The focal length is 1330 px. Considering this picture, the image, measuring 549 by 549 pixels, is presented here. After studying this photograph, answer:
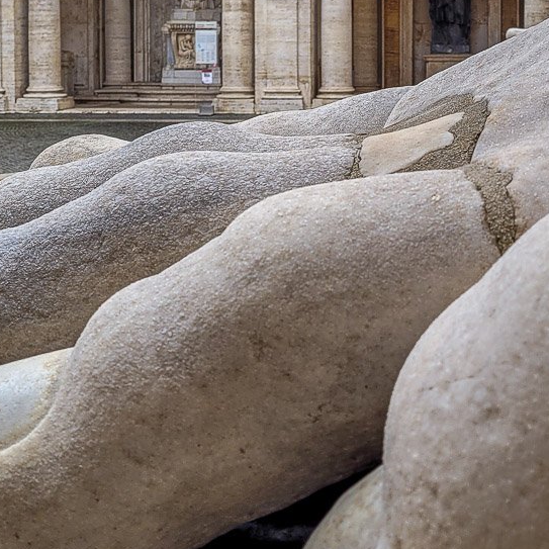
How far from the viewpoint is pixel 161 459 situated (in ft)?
5.51

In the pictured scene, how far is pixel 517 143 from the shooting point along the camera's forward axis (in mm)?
1978

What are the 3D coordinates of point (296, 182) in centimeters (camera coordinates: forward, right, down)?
(216, 4, -15)

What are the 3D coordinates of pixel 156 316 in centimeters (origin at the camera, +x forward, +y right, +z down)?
(171, -15, 5)

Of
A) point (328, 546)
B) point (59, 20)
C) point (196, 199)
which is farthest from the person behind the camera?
point (59, 20)

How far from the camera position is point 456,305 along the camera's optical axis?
1.51 meters

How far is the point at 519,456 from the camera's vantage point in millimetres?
1340

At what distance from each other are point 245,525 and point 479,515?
882 millimetres

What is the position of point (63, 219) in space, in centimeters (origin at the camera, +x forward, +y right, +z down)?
(216, -34, -9)

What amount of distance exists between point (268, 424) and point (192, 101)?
1862 centimetres

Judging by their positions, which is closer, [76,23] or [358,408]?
[358,408]

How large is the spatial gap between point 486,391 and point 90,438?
21.7 inches

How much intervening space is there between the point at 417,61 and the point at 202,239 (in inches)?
788

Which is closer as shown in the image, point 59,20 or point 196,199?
point 196,199

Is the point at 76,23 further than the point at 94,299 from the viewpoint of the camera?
Yes

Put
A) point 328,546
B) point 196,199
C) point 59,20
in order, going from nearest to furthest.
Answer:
1. point 328,546
2. point 196,199
3. point 59,20

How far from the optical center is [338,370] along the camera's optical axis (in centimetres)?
169

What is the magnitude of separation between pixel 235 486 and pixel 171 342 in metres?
0.21

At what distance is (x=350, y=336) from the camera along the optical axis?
1.69 m

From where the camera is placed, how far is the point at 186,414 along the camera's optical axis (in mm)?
1668

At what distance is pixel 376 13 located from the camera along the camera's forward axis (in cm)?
2150

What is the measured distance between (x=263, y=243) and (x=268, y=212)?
70mm

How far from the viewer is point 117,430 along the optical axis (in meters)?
1.67
